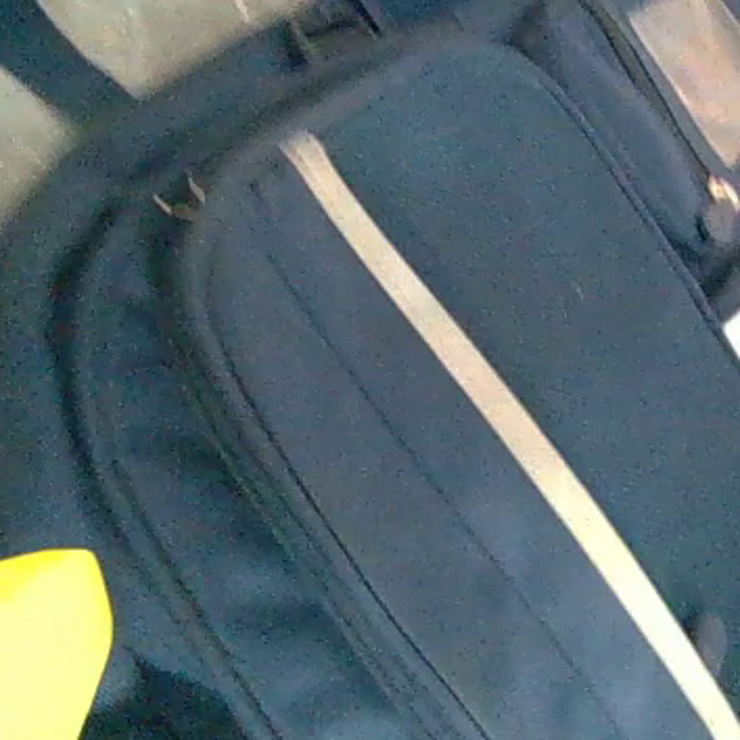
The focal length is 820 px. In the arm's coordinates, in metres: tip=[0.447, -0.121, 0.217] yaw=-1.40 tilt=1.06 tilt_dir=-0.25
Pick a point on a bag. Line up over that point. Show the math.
Bag: pixel (460, 356)
Spot straight below the gripper: (189, 646)
Offset right in the picture ≈ 0.052 m
Offset up in the picture ≈ 0.072 m
Picture right, in the arm's axes = (cos(yaw), sin(yaw)) = (cos(-1.40), sin(-1.40)) = (0.170, -0.985)
Picture up, in the arm's axes = (-sin(yaw), cos(yaw)) = (0.985, 0.170)
Move = offset right * picture right + offset up * picture up = 0.052 * (0.170, -0.985) + 0.072 * (0.985, 0.170) = (0.080, -0.039) m
Goal = tip + move = (0.447, -0.121) + (0.080, -0.039) = (0.527, -0.160) m
Distance to move = sqrt(0.080^2 + (-0.039)^2) = 0.089 m
Lined up before moving (within 0.02 m)? 0.089 >= 0.02, so no
